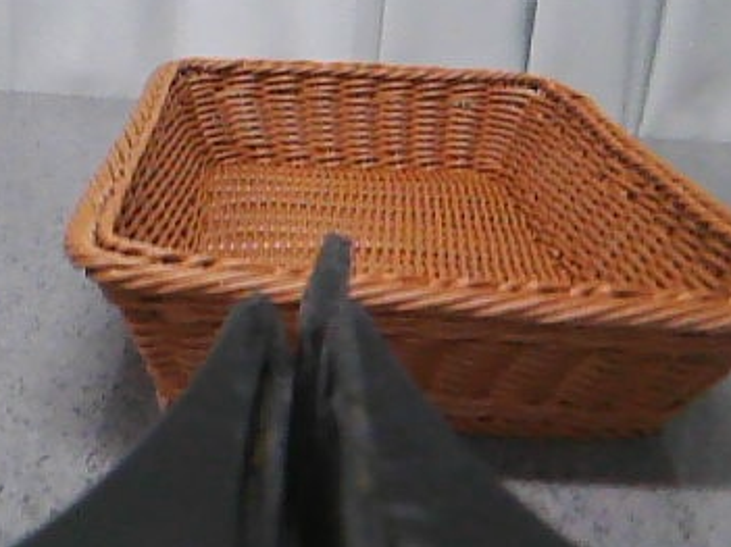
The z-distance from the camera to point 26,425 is 33.8 cm.
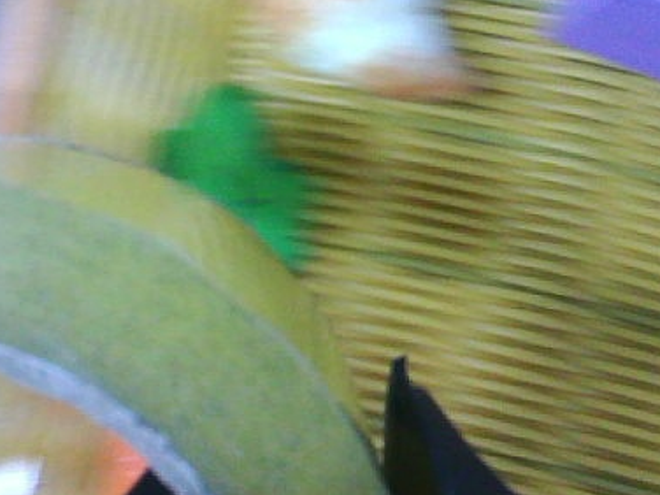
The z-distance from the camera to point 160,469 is 8.3 cm.
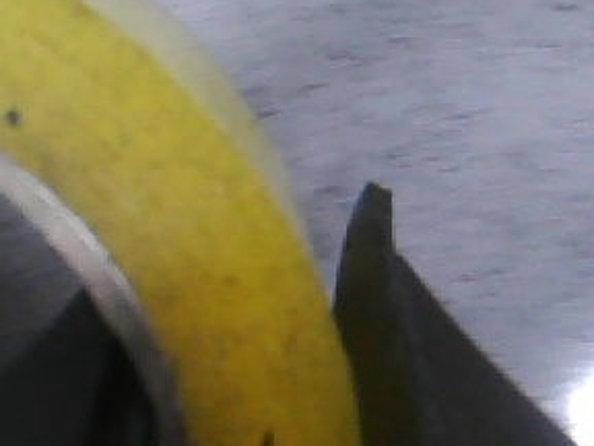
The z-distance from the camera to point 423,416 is 8.5 cm.
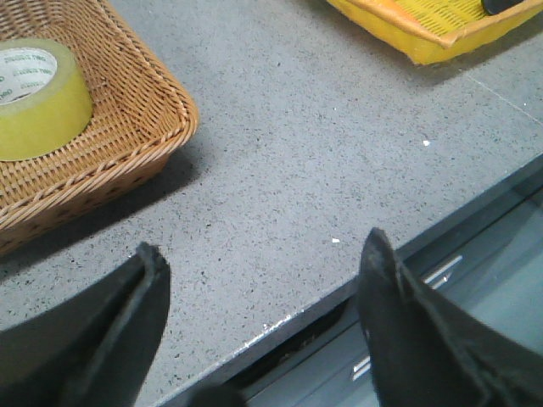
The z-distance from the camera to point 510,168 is 36.4 cm.
